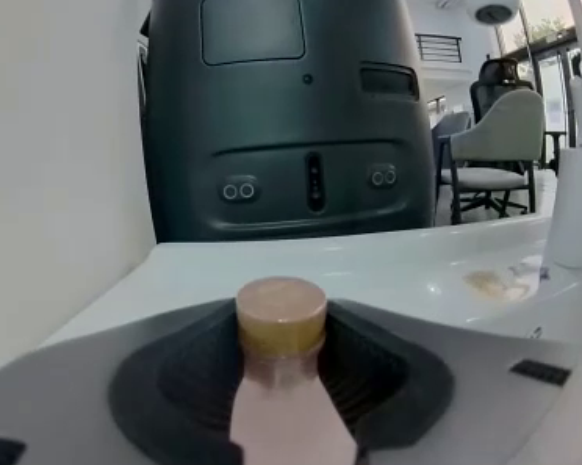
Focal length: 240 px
**Question:** Which is closest to the camera between point (456, 100) and point (474, 177)?
a. point (456, 100)
b. point (474, 177)
**Answer:** b. point (474, 177)

**Question:** Where along the depth axis is point (210, 224), counting from the camera?
a. 54.7 centimetres
b. 34.7 centimetres
c. 14.0 centimetres
d. 22.0 centimetres
**Answer:** b. 34.7 centimetres

**Question:** Camera distance of point (227, 174)?
a. 18.0 centimetres
b. 32.7 centimetres
**Answer:** b. 32.7 centimetres

**Question:** Depth of point (182, 19) from the viewer?
a. 25.0 centimetres
b. 40.4 centimetres
c. 9.5 centimetres
d. 15.4 centimetres
**Answer:** a. 25.0 centimetres

**Question:** Guess how far point (269, 182) is from the lens.
a. 119.4 centimetres
b. 33.8 centimetres
c. 63.5 centimetres
**Answer:** b. 33.8 centimetres

**Question:** What distance separates point (199, 188) from the camera?
a. 51.6 centimetres
b. 33.0 centimetres
**Answer:** b. 33.0 centimetres

